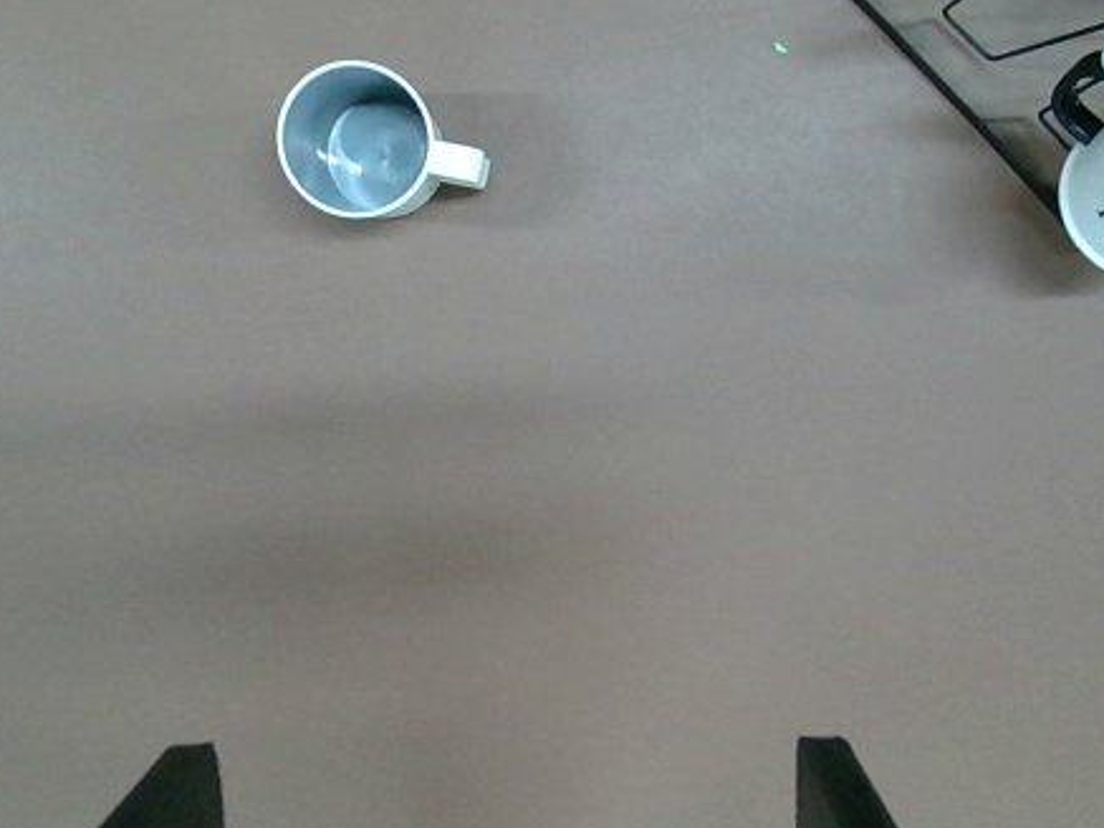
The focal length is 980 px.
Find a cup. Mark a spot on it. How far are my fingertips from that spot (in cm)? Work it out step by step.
Where the fingertips would meet: pixel (510, 758), depth ≈ 16.4 cm
Cup: pixel (362, 152), depth ≈ 59.8 cm
Ahead = object depth - fingertip depth = 59.8 - 16.4 = 43.4 cm
Right of the fingertips ≈ -11.9 cm
Down from the fingertips ≈ -21.3 cm
Straight-line distance = sqrt(ahead^2 + right^2 + down^2) = sqrt(43.4^2 + (-11.9)^2 + (-21.3)^2) = 49.8 cm
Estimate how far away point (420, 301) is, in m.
0.624
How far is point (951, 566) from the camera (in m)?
0.641
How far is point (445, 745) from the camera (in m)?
0.670
